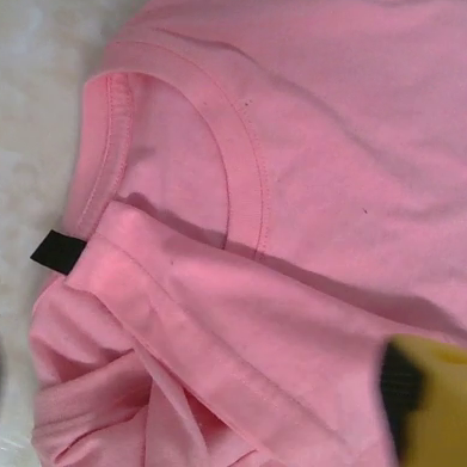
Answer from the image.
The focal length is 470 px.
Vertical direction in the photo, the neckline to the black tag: down.
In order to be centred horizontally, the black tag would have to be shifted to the right.
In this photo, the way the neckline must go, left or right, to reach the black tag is left.
